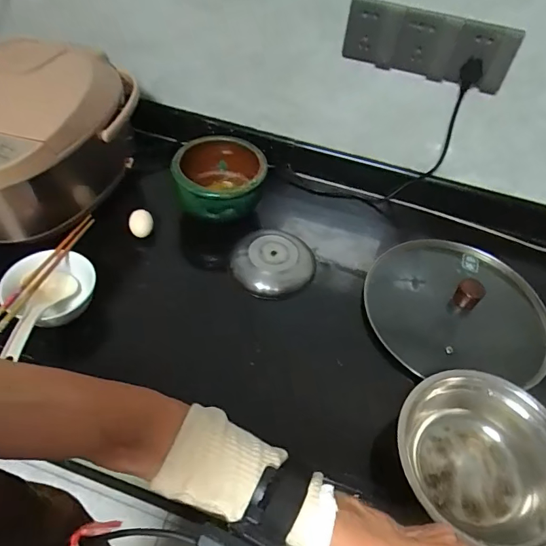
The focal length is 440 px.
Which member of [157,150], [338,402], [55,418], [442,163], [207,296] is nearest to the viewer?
[55,418]

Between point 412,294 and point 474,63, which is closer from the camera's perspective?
point 474,63

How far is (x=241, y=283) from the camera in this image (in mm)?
738

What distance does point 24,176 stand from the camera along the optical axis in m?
0.603

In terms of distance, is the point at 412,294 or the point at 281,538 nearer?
the point at 281,538

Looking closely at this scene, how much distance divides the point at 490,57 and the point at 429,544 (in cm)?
67.5

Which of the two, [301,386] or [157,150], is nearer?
[301,386]

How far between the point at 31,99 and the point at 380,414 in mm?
1028

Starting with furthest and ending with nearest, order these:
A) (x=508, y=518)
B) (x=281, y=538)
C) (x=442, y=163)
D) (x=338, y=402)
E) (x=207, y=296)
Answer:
1. (x=442, y=163)
2. (x=207, y=296)
3. (x=338, y=402)
4. (x=508, y=518)
5. (x=281, y=538)

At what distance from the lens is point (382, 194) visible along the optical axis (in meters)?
0.883

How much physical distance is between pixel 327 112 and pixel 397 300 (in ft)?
1.253

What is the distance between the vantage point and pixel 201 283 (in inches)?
29.62

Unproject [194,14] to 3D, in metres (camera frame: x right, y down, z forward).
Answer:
(-0.135, -0.446, 0.755)

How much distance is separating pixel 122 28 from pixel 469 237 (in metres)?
0.820

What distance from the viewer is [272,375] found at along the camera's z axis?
64.2 cm

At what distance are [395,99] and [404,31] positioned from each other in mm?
117

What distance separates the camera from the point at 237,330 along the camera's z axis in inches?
26.81

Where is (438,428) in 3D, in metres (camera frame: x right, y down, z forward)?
(0.225, 0.212, 0.589)

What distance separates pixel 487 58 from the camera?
2.212 ft

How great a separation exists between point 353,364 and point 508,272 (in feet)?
1.123

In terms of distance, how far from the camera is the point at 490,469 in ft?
1.850

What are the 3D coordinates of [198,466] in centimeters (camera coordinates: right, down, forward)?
(-5.5, 14.5, 32.5)

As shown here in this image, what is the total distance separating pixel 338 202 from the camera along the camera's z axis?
915 mm
